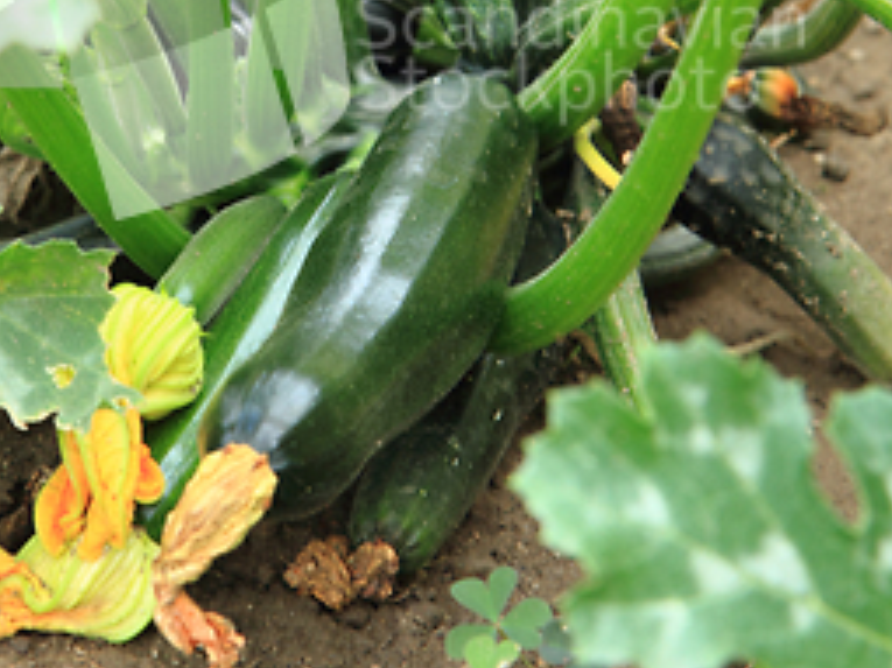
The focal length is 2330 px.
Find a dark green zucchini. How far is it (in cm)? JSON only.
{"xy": [390, 292], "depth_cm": 90.4}
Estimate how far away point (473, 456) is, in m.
0.955
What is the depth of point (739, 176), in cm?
103.7
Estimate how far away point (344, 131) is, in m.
1.042
